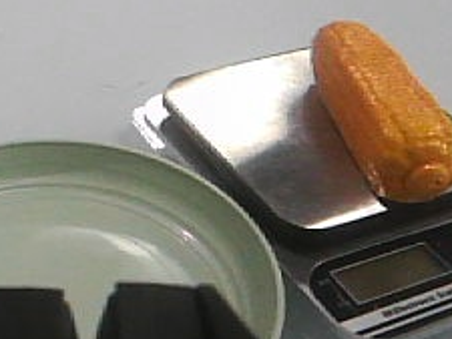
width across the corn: 45 mm
